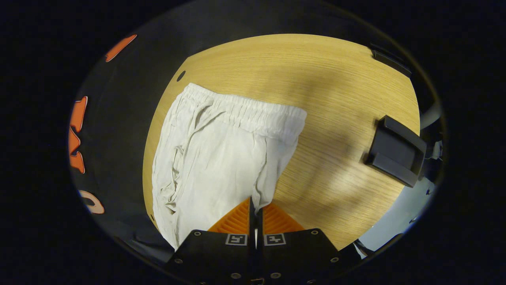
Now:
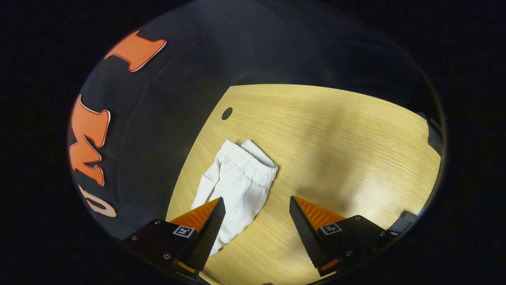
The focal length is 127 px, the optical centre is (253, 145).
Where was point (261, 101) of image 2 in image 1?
[207, 58]
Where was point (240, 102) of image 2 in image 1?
[194, 64]
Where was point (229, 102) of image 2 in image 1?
[185, 67]
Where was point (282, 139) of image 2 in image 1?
[216, 75]
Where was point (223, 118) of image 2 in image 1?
[178, 81]
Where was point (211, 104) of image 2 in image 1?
[170, 74]
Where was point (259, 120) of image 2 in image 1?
[203, 70]
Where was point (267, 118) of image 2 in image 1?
[209, 67]
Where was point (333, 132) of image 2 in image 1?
[258, 57]
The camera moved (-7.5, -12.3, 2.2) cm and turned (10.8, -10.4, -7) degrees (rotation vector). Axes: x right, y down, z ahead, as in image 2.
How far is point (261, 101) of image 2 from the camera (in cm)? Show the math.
Match in image 1: (207, 58)
Lens distortion: too large to triangulate
Depth by eye: about 35.3 cm
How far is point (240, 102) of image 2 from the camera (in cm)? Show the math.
Match in image 1: (194, 64)
Lens distortion: too large to triangulate
Depth by eye: about 42.6 cm
